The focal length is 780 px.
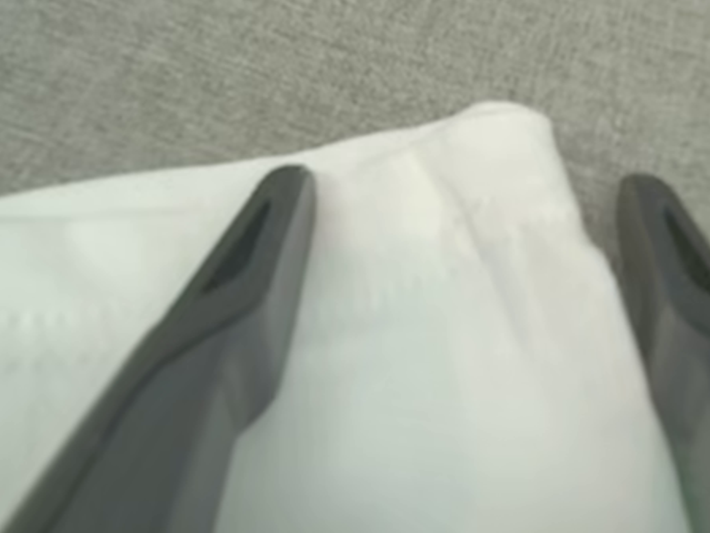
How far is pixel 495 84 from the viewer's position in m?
0.13

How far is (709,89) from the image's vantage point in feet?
0.41

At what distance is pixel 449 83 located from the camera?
12.8cm

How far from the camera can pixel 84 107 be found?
5.10 inches

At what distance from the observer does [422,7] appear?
5.26 inches
